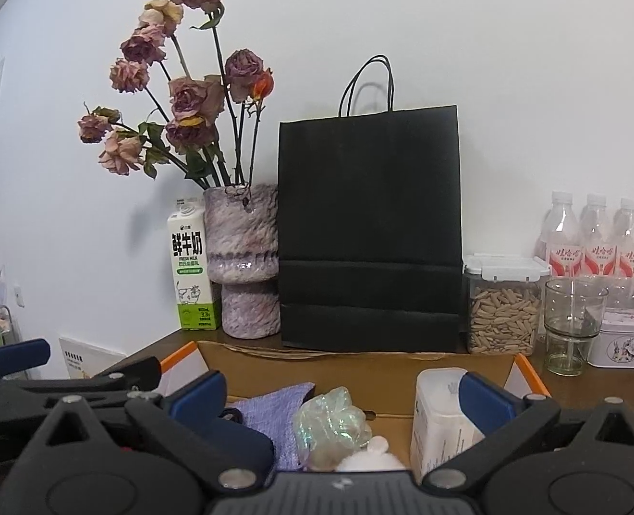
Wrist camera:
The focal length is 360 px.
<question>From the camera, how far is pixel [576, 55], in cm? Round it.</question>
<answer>Its depth is about 39 centimeters.</answer>
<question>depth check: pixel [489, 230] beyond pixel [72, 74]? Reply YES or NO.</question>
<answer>NO</answer>
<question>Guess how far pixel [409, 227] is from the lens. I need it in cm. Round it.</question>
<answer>The depth is 44 centimeters.</answer>
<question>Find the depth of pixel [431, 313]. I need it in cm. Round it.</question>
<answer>It's roughly 44 centimeters from the lens.</answer>
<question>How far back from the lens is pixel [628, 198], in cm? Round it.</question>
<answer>That's 40 centimeters.</answer>
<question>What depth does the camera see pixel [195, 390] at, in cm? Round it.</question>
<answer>Depth: 11 centimeters.</answer>
